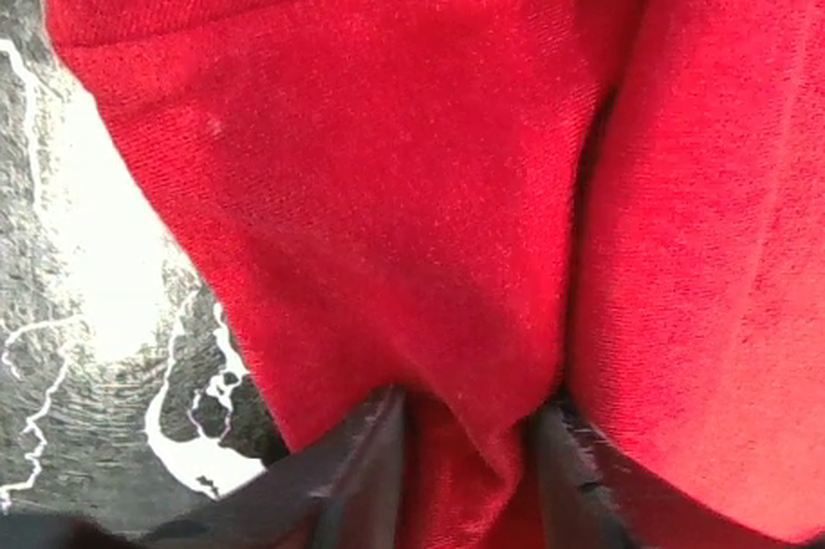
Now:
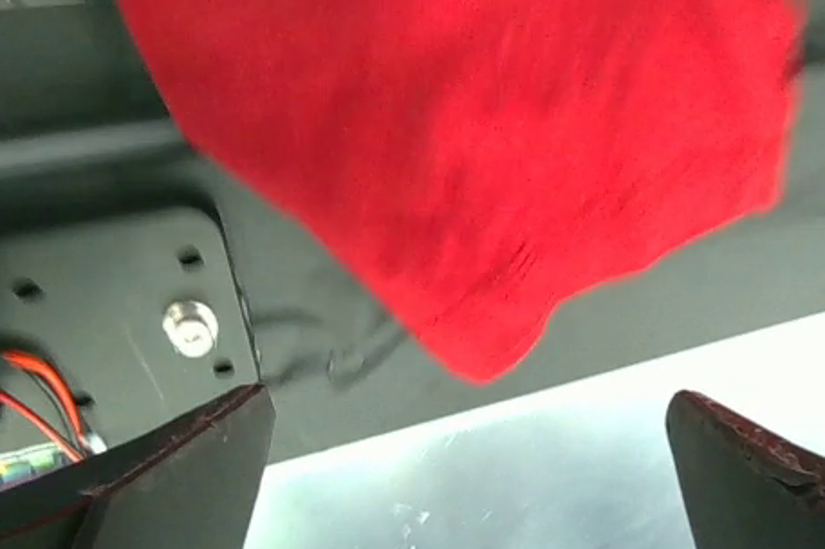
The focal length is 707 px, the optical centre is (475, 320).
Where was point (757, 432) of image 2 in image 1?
on the gripper
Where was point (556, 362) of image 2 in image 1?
out of view
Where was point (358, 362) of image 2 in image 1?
out of view
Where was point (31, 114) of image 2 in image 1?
out of view
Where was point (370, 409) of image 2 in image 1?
out of view
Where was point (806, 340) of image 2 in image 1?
out of view
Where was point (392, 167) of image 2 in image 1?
out of view
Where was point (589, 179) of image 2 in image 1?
out of view
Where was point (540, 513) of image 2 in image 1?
out of view
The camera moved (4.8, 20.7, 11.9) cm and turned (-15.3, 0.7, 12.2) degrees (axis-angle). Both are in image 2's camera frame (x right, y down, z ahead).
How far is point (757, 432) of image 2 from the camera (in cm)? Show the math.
Match in image 1: it moves with the camera, so can't triangulate
Depth ≈ 11.9 cm
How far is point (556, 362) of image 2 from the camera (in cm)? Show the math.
Match in image 1: out of view, so can't triangulate
Depth ≈ 27.2 cm
